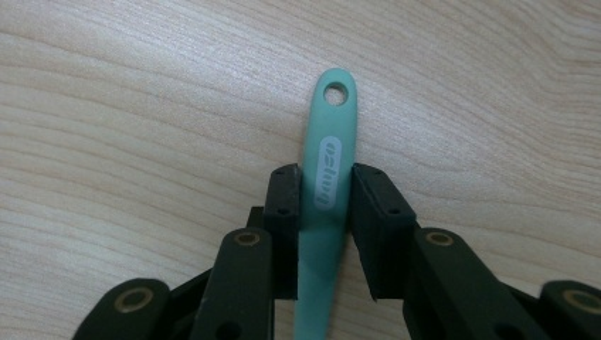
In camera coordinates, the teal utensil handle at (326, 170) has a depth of 9 centimeters.
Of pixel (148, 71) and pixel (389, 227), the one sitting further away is pixel (148, 71).
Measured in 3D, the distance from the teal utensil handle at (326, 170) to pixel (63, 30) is 10 centimeters.
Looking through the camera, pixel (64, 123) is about 11 centimeters away.
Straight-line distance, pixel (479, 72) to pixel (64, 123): 15 centimeters.
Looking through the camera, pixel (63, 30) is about 10 centimeters away.
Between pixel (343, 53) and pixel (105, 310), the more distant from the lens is pixel (343, 53).
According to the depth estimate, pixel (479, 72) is 11 centimeters from the camera.
